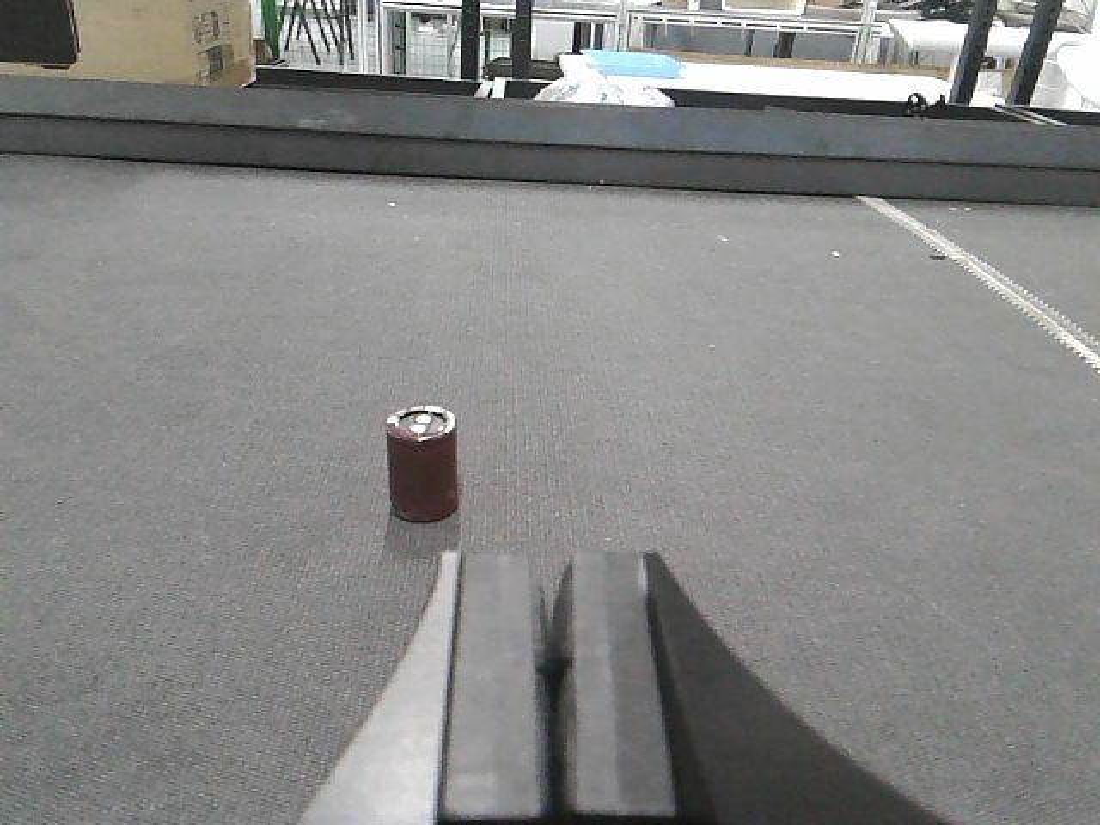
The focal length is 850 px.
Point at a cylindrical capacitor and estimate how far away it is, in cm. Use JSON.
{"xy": [421, 433], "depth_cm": 36.1}
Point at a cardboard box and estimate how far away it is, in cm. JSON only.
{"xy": [150, 42], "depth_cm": 94.1}
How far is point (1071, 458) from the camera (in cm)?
44.7
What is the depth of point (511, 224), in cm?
77.3
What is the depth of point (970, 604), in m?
0.345
